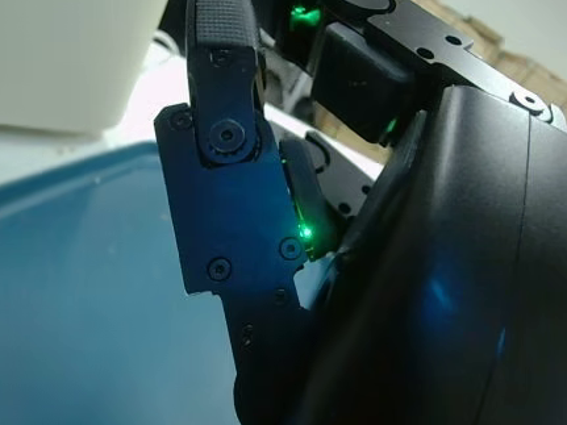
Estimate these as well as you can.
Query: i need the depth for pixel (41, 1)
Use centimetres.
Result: ~20.9 centimetres
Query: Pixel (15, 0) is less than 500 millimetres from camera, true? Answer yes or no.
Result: yes
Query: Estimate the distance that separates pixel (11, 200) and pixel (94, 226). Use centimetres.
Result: ~3.8 centimetres
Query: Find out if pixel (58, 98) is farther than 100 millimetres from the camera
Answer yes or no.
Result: yes
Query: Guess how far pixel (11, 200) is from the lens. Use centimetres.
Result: ~19.6 centimetres
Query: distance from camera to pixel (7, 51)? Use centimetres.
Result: ~21.5 centimetres
